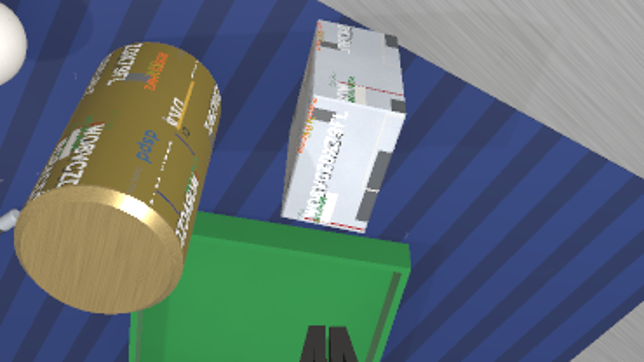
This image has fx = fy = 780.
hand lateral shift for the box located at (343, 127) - right 0.5 inches
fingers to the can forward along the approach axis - 4.6 inches
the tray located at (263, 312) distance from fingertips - 12.8 inches
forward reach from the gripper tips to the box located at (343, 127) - 6.2 inches
